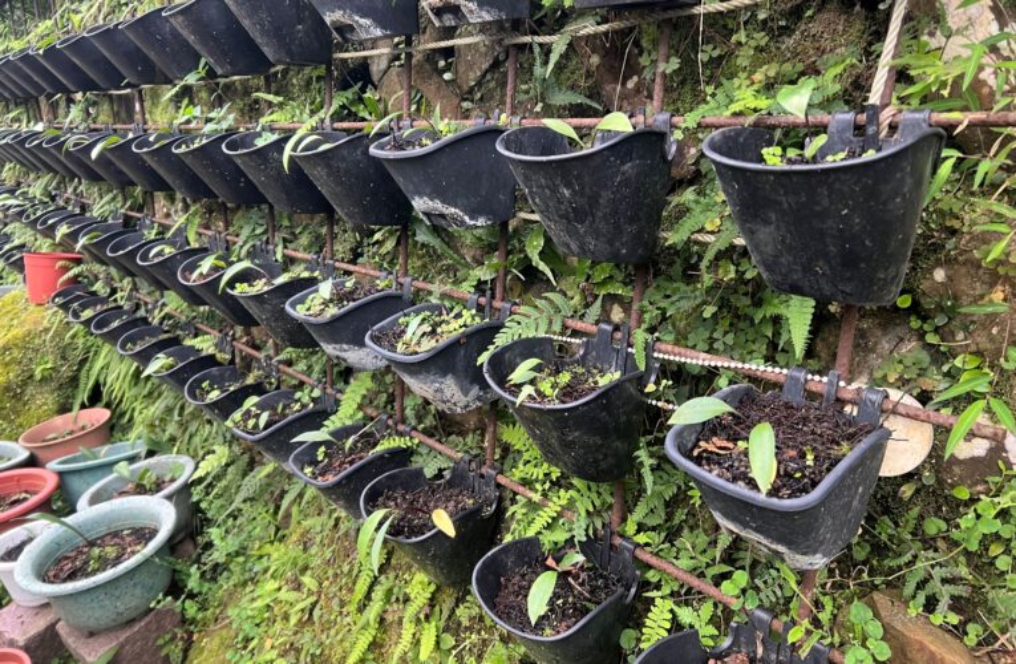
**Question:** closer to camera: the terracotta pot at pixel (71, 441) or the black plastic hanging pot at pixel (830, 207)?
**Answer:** the black plastic hanging pot

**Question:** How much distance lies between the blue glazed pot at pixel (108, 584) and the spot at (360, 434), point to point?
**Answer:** 58.8 cm

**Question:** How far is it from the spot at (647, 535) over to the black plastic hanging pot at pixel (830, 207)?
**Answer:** 48.9 cm

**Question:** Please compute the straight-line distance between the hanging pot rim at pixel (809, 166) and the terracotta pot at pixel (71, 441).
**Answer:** 199.9 cm

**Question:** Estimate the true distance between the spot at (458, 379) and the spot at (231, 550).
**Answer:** 86.2 cm

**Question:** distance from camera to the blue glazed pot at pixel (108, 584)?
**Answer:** 136.9 cm

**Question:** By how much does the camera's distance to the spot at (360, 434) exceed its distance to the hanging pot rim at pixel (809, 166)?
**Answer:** 70.8 cm

